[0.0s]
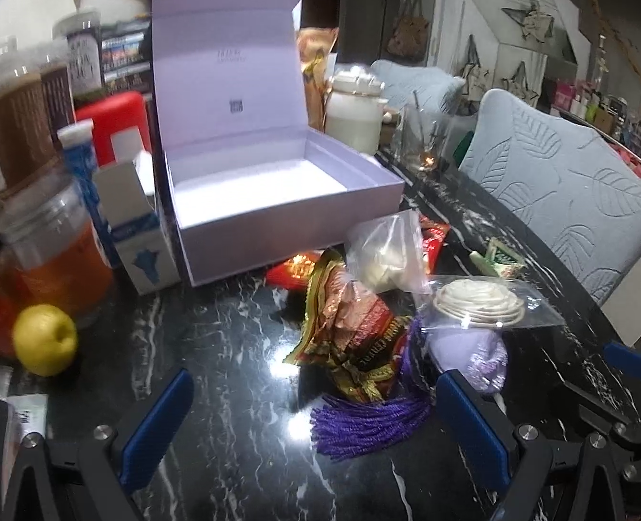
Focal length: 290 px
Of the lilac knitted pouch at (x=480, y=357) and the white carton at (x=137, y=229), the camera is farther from the white carton.
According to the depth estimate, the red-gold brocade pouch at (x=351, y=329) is 15.5 cm from the camera.
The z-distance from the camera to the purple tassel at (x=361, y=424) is 14.7 cm.
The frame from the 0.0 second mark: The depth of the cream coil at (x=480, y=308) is 18.8 cm.
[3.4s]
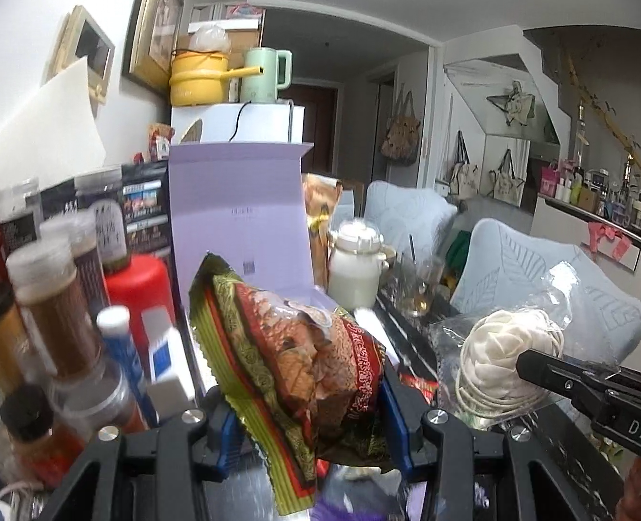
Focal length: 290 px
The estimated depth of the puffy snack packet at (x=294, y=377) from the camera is 7.5 cm.
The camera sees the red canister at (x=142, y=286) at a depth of 27.4 cm.
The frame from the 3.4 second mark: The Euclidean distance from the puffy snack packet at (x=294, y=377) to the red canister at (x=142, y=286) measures 27.2 cm.
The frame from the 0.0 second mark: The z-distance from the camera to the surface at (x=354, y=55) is 294.9 cm.
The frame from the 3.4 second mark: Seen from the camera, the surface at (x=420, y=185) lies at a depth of 204.8 cm.
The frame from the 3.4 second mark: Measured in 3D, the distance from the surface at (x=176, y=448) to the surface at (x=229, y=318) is 4.0 cm.
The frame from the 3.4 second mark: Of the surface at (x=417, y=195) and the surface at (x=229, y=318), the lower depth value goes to the surface at (x=229, y=318).
